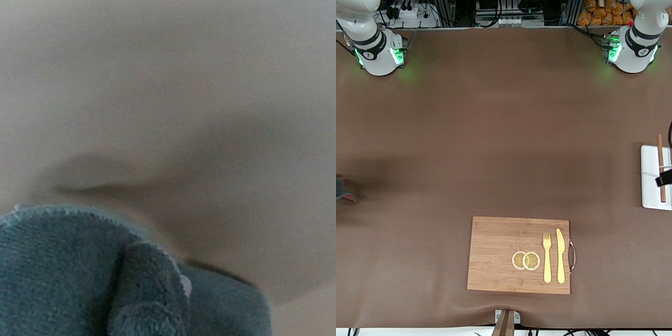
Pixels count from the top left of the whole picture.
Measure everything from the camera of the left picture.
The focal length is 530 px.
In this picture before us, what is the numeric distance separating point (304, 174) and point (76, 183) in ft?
0.405

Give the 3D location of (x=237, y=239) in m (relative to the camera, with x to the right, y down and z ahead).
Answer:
(0.039, 0.040, 0.293)

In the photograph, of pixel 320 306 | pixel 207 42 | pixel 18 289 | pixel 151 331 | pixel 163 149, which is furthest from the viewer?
pixel 320 306

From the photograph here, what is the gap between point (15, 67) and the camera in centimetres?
27.2

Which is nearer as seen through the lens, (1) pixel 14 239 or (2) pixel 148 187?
(1) pixel 14 239

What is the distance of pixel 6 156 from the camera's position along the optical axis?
28.9cm

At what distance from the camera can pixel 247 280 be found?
0.301 meters

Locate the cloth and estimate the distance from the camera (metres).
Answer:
(23, 289), 0.180 metres

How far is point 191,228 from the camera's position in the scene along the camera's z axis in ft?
0.962

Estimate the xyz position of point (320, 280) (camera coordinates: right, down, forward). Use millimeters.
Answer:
(87, 65, 296)

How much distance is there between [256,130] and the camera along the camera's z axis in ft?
0.889

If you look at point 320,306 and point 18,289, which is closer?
point 18,289

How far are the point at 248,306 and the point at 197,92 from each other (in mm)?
115

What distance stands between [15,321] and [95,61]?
141mm

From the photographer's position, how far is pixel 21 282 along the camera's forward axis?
0.181 m

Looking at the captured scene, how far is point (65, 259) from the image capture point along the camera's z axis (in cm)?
18.7

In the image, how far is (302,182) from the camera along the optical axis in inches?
10.93

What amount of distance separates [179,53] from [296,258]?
0.427 ft
